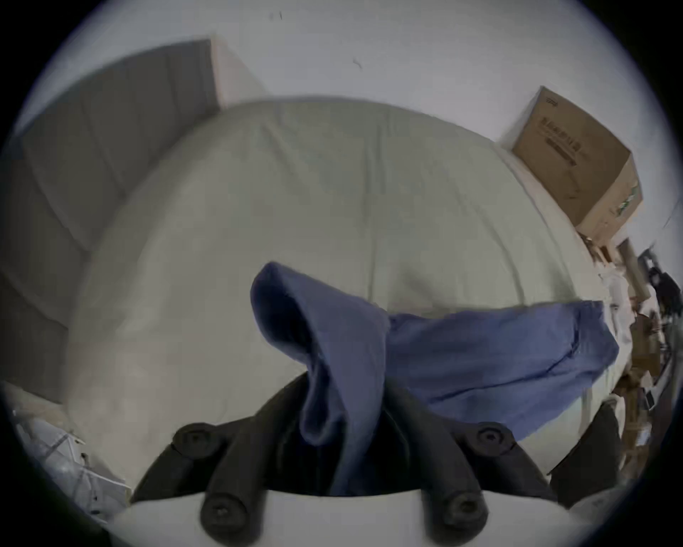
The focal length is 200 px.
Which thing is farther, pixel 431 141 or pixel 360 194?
pixel 431 141

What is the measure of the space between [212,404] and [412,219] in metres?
0.345

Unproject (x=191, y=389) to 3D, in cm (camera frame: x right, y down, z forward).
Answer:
(-15.9, 12.1, 15.2)

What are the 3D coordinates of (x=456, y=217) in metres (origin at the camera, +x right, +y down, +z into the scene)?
(0.195, -0.097, 0.299)

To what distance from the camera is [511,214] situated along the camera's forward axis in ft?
1.085

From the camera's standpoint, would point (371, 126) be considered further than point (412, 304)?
Yes

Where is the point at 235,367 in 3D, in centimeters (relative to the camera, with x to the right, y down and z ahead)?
(-10.6, 9.3, 17.1)

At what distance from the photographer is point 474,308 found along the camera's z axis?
0.703 feet

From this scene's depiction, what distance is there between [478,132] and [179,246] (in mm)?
1257

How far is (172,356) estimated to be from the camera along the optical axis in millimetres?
166

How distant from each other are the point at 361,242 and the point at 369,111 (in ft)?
2.294

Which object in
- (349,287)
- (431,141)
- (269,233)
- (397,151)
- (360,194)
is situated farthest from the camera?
(431,141)

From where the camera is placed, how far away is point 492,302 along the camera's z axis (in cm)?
21.9

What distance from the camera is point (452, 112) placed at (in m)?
0.655

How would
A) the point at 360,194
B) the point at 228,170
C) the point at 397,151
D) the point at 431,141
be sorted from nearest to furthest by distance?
the point at 360,194
the point at 228,170
the point at 397,151
the point at 431,141

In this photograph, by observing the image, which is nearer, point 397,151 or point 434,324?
point 434,324

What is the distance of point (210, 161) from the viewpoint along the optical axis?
1.253 feet

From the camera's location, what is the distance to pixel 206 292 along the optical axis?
0.691 feet

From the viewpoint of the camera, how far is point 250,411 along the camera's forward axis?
15.0cm

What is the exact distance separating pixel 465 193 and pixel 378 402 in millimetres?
424

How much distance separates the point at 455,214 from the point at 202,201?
45.1cm

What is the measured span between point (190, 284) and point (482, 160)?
796mm

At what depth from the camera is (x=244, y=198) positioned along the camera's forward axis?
0.299 meters
